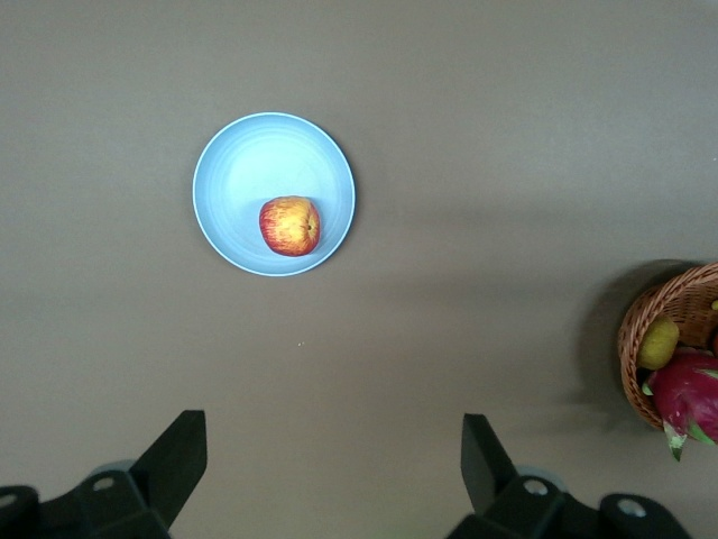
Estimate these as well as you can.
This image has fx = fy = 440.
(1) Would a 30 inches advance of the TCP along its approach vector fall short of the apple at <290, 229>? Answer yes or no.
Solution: No
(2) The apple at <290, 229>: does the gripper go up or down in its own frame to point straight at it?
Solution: Up
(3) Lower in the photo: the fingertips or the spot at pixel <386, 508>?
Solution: The spot at pixel <386, 508>
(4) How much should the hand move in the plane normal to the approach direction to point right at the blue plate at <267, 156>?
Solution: 0.109 metres to the left, then 0.175 metres up
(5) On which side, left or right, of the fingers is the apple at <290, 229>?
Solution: Left
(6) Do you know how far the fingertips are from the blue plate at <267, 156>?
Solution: Around 0.445 metres
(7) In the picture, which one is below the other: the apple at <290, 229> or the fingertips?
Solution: The fingertips
